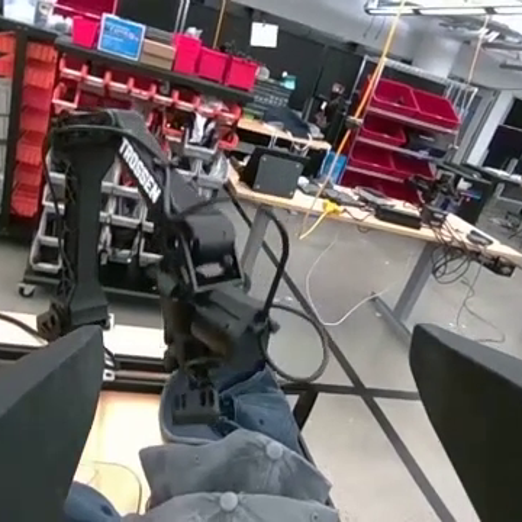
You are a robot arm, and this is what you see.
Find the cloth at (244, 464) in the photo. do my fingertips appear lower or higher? higher
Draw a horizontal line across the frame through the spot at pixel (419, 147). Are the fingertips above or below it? below
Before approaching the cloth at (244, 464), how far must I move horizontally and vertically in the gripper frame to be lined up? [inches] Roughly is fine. right by 1, then down by 11
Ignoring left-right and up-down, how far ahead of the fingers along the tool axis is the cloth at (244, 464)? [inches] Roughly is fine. 10
